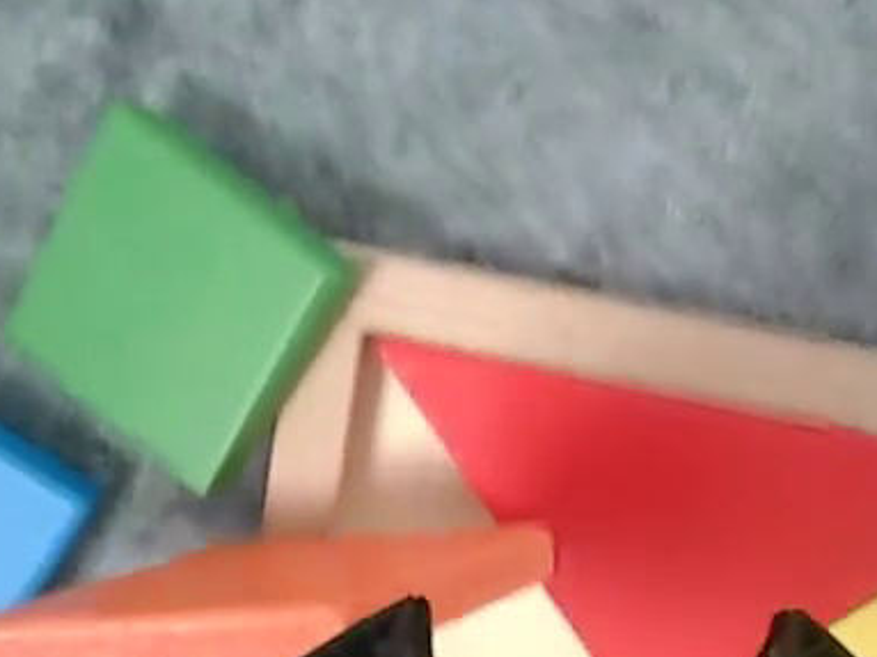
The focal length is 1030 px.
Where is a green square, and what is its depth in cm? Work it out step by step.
Location: (182, 298)
Edge pixels: (57, 217), (292, 385)
Span in the image = sqrt((292 - 57)**2 + (385 - 217)**2) = 289 px
Physical span ~ 3.6 cm
Depth = focal length * physical span / span in the image = 1030 * 3.6 / 289 = 12.8 cm
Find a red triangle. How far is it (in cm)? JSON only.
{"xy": [699, 518], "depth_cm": 14.6}
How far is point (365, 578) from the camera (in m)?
0.129
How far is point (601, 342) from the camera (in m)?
0.138
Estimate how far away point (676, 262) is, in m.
0.143
